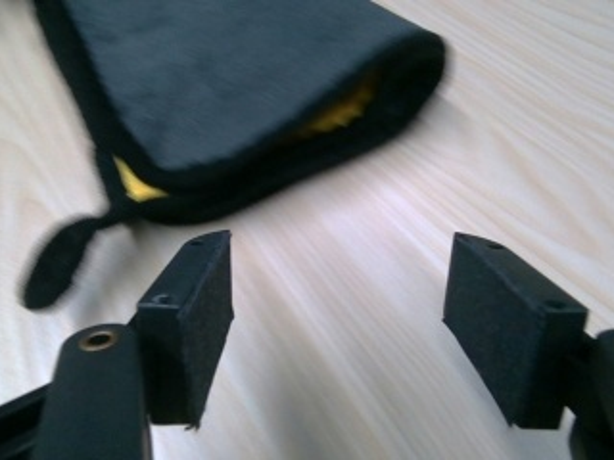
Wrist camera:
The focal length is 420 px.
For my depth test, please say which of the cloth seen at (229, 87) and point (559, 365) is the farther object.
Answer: the cloth seen at (229, 87)
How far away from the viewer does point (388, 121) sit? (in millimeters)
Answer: 185 millimeters
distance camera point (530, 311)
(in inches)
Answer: 2.8 inches
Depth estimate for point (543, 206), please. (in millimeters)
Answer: 166 millimeters
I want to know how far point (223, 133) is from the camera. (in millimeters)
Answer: 174 millimeters
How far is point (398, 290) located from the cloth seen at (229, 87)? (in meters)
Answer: 0.120 meters
